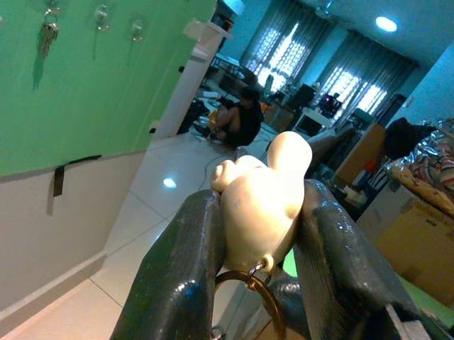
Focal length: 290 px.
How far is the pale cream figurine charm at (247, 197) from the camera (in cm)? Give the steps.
Real size ~ 2.5 cm
Edges: (218, 192), (301, 208)
Size in pixels = sqrt((301 - 218)**2 + (208 - 192)**2) = 85 px
Distance from the camera = focal length * real size / size in pixels = 290 * 2.5 / 85 = 8.5 cm
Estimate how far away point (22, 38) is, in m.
0.383
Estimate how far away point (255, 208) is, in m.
0.081
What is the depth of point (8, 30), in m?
0.364
